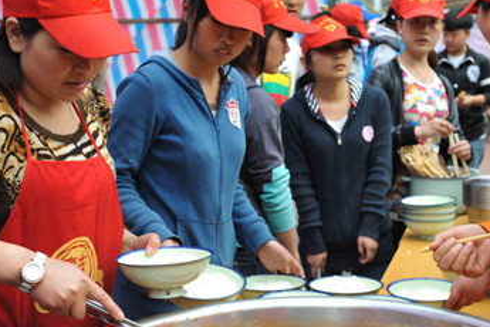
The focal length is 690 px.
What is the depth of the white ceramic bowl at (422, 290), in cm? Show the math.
Endpoints: (386, 286), (449, 293)
True size ~ 23.6 cm
Size in the image = sqrt((449 - 386)**2 + (293 - 286)**2) = 63 px
Distance = focal length * true size / size in the image = 690 * 23.6 / 63 = 258.5 cm
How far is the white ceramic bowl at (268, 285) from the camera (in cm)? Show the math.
Endpoints: (241, 293), (305, 282)
True size ~ 25.0 cm
Size in the image = sqrt((305 - 241)**2 + (293 - 282)**2) = 65 px
Distance = focal length * true size / size in the image = 690 * 25.0 / 65 = 265.4 cm
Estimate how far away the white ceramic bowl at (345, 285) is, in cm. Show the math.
Endpoints: (308, 285), (382, 285)
True size ~ 27.6 cm
Size in the image = 382 - 308 = 74 px
Distance = focal length * true size / size in the image = 690 * 27.6 / 74 = 257.4 cm
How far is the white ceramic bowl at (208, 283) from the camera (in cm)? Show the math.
Endpoints: (171, 300), (244, 287)
True size ~ 24.7 cm
Size in the image = sqrt((244 - 171)**2 + (300 - 287)**2) = 74 px
Distance = focal length * true size / size in the image = 690 * 24.7 / 74 = 230.3 cm
